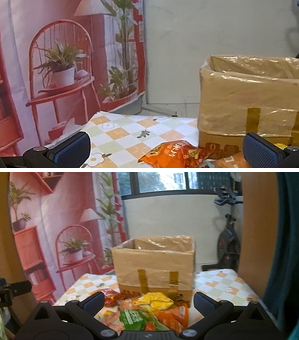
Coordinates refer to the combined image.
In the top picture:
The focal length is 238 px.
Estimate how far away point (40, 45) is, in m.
0.974
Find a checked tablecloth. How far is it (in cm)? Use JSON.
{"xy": [118, 139], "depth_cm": 61.5}
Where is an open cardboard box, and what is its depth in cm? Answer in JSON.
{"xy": [261, 104], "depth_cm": 42.5}
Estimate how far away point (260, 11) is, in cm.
173.4
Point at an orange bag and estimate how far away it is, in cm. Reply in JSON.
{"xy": [174, 157], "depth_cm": 42.5}
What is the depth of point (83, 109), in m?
1.246
